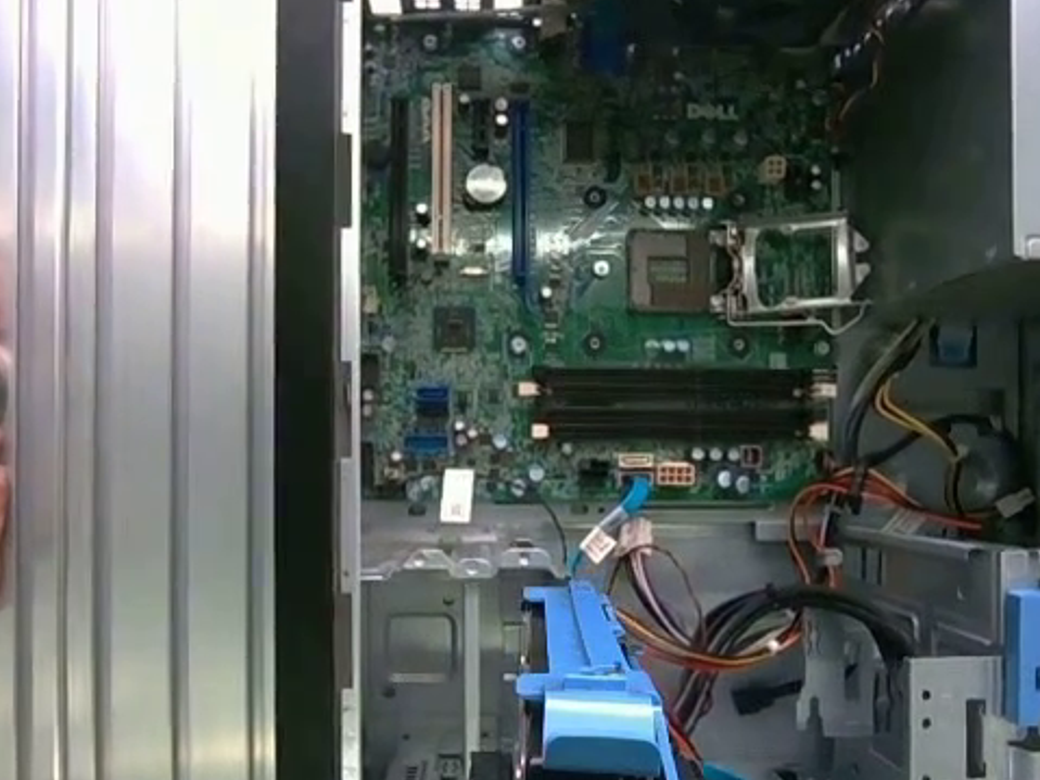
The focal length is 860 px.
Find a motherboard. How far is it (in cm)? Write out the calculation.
Pixel: (609, 250)
Endpoints: (606, 29), (606, 500)
Size in pixels = 500 - 29 = 471 px
Real size ≈ 23.6 cm
Depth = focal length * real size / size in pixels = 860 * 23.6 / 471 = 43.1 cm
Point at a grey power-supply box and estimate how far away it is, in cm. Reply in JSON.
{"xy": [1034, 137], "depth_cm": 30.8}
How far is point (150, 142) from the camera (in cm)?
44.8
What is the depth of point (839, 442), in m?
0.45
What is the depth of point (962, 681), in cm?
30.2
